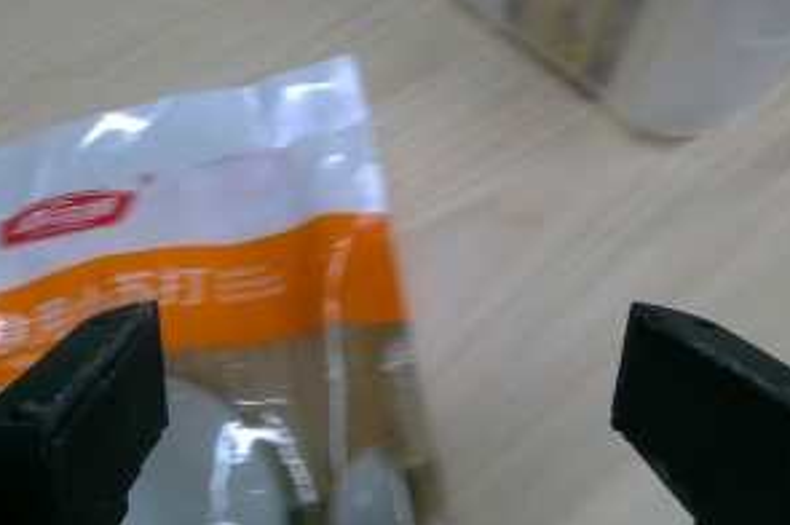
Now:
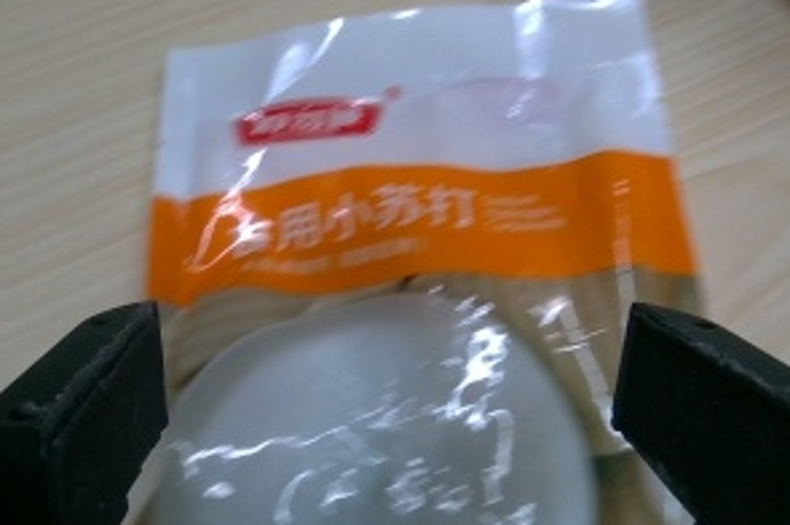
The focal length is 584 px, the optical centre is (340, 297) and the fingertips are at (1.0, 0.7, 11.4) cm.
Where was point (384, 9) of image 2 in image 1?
[141, 101]
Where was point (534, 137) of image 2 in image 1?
[265, 208]
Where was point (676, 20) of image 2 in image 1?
[425, 74]
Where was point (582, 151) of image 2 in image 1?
[306, 217]
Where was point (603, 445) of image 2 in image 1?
[296, 501]
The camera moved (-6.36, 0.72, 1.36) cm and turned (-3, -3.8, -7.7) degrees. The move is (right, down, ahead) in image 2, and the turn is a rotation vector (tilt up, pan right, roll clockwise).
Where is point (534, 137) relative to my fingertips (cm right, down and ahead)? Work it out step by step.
Same point in image 1: (265, 208)
Lens distortion: small
Without the rotation = (265, 208) rotated by (3, 3.8, 7.7) degrees = (318, 170)
Shift in x = 318 - 534 = -216 px
Pixels from centre = 318 - 340 = -22 px
Depth = (focal length · move right - pixels from centre · move ahead) / shift = (584 · (-6.36) - (-22) · 1.36) / (-216) = (-3714.24 - (-29.92)) / (-216) = -3684.32 / (-216) = 17.1 cm
Right of the camera = (x - centre x) · depth / focal length = (534 - 340) · 17.1 / 584 = 5.7 cm
Down from the camera = (y - centre y) · depth / focal length = (137 - 297) · 17.1 / 584 = -4.7 cm
Offset = (right, down, depth) - fingertips = (5.7, -4.7, 17.1) - (1.0, 0.7, 11.4) = (4.7, -5.4, 5.7) cm
Between the fingers? no
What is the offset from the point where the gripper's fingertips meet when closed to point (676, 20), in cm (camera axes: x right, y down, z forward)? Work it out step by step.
Same point in image 1: (425, 74)
Lens distortion: small
Without the rotation = (425, 74) rotated by (3, 3.8, 7.7) degrees = (500, 52)
Shift in x = 500 - 676 = -176 px
Pixels from centre = 500 - 340 = 160 px
Depth = (focal length · move right - pixels from centre · move ahead) / shift = (584 · (-6.36) - 160 · 1.36) / (-176) = (-3714.24 - 217.6) / (-176) = -3931.84 / (-176) = 22.3 cm
Right of the camera ≈ 13.0 cm
Down from the camera ≈ -10.7 cm
Offset = (right, down, depth) - fingertips = (13.0, -10.7, 22.3) - (1.0, 0.7, 11.4) = (12.0, -11.4, 10.9) cm
Between the fingers? no
